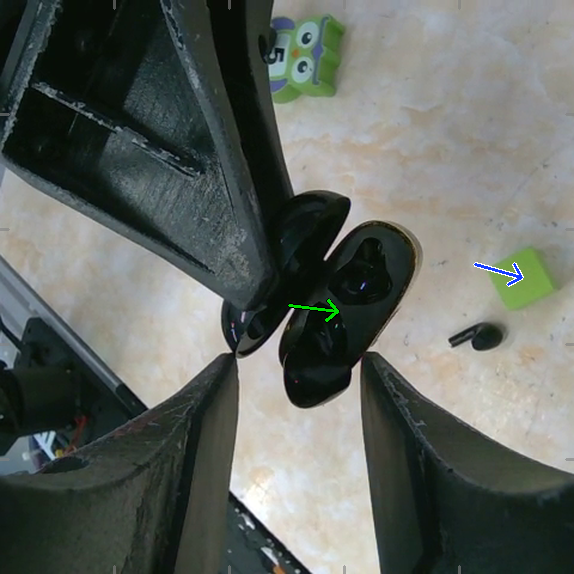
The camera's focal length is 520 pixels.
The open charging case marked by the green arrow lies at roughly 14.5 cm from the camera.
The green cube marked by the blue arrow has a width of 2.6 cm.
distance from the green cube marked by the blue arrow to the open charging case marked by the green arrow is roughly 15.4 cm
